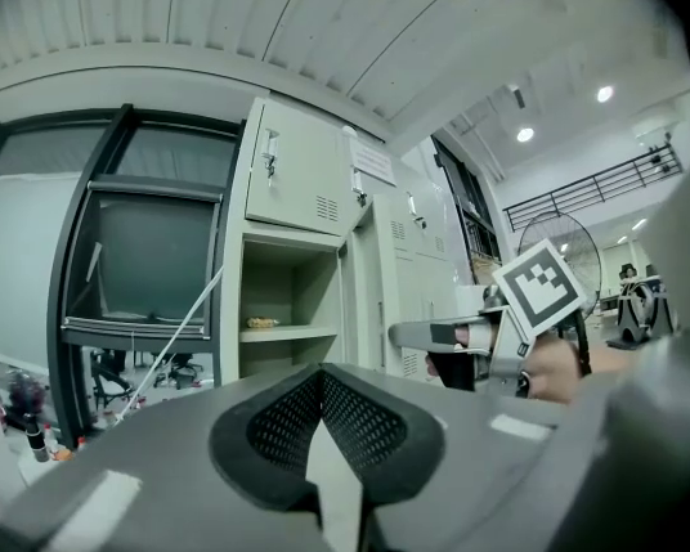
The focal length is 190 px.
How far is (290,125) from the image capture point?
479mm

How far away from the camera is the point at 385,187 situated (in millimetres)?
685

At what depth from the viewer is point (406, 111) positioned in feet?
4.672

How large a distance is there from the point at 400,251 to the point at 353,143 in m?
0.435

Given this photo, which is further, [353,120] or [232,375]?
[353,120]

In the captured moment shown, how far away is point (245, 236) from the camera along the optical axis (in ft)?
1.242

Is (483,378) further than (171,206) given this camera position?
No

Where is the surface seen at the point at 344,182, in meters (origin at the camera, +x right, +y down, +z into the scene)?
(0.002, -0.290, 0.565)

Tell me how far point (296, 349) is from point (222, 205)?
907 mm

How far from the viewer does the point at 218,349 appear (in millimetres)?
825

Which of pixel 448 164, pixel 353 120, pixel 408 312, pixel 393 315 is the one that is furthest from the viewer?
pixel 448 164

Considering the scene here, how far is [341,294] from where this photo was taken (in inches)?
19.35

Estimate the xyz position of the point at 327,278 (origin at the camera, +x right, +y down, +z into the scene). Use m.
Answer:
(-0.052, 0.008, 0.585)

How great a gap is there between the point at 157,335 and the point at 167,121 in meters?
1.499

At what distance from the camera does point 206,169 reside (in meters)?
1.044

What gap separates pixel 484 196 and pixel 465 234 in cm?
336.5

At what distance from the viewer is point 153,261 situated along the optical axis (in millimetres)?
761

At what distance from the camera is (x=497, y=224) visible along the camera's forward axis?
15.617 ft

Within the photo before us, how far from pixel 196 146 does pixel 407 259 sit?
5.232 ft

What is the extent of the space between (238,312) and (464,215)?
13.366ft

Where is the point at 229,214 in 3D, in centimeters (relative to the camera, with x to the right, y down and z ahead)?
(-24.2, -13.2, 35.8)

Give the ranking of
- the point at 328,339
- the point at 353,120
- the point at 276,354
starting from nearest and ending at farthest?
the point at 328,339, the point at 276,354, the point at 353,120

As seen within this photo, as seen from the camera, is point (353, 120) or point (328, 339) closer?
point (328, 339)
